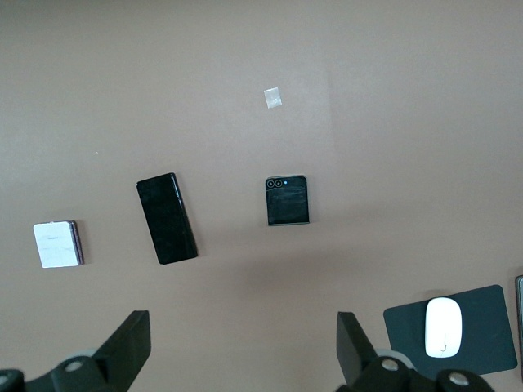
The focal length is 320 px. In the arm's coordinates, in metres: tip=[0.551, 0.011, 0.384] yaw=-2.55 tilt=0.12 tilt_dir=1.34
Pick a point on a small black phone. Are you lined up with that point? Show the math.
Small black phone: pixel (287, 200)
Where the gripper would land: (278, 197)
Gap right in the picture ≈ 0.016 m
Gap up in the picture ≈ -0.006 m
Picture right, in the arm's axes = (cos(yaw), sin(yaw)) = (cos(-2.55), sin(-2.55)) = (-0.830, -0.558)
Picture up, in the arm's axes = (-sin(yaw), cos(yaw)) = (0.558, -0.830)
Move = gap right · picture right + gap up · picture up = 0.016 · (-0.830, -0.558) + (-0.006) · (0.558, -0.830) = (-0.017, -0.004) m
Goal = tip + move = (0.551, 0.011) + (-0.017, -0.004) = (0.534, 0.007) m
Distance to move = √((-0.017)² + (-0.004)²) = 0.017 m
Lined up (within 0.02 m)? 0.017 < 0.02, so yes
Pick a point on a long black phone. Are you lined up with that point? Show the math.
Long black phone: pixel (166, 218)
Where the gripper would land: (278, 197)
Gap right in the picture ≈ -0.200 m
Gap up in the picture ≈ -0.036 m
Picture right, in the arm's axes = (cos(yaw), sin(yaw)) = (cos(-2.55), sin(-2.55)) = (-0.830, -0.558)
Picture up, in the arm's axes = (-sin(yaw), cos(yaw)) = (0.558, -0.830)
Move = gap right · picture right + gap up · picture up = -0.200 · (-0.830, -0.558) + (-0.036) · (0.558, -0.830) = (0.146, 0.141) m
Goal = tip + move = (0.551, 0.011) + (0.146, 0.141) = (0.697, 0.152) m
Distance to move = √(0.146² + 0.141²) = 0.203 m
Lined up (within 0.02 m)? 0.203 ≥ 0.02, so no
